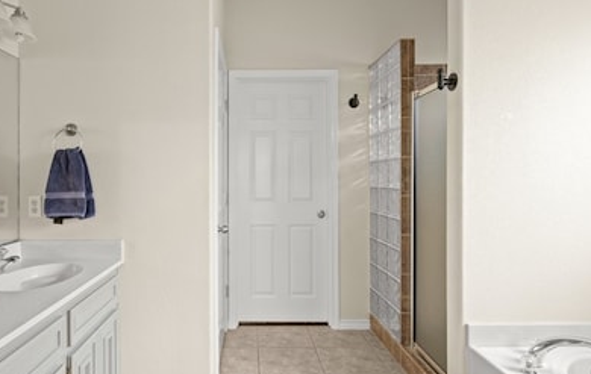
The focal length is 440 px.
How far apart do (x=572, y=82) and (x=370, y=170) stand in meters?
1.57

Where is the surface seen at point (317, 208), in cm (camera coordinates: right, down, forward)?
(16, 17, 358)

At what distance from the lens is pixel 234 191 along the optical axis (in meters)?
3.51

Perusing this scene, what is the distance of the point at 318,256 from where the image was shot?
141 inches

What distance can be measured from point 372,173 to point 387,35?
110 centimetres

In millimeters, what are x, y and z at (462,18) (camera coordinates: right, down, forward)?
(735, -752, 2087)

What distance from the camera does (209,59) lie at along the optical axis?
218 cm

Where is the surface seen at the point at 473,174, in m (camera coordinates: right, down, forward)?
(0.78, -0.05, 2.08)

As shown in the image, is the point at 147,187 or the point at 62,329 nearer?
the point at 62,329

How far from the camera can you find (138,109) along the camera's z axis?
83.7 inches

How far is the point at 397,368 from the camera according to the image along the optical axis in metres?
2.87

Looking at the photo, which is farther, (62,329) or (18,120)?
(18,120)

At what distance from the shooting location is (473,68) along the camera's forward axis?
2.09 metres

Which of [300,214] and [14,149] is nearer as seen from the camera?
[14,149]

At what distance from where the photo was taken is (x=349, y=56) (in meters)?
3.56

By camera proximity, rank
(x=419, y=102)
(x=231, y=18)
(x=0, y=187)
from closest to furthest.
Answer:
(x=0, y=187)
(x=419, y=102)
(x=231, y=18)

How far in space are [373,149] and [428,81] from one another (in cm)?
67

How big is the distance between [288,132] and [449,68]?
159 centimetres

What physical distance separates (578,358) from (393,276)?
121cm

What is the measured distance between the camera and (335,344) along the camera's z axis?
10.6ft

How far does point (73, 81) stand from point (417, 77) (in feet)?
6.88

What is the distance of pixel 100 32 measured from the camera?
2.12 meters

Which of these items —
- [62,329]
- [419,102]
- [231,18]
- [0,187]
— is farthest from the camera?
[231,18]
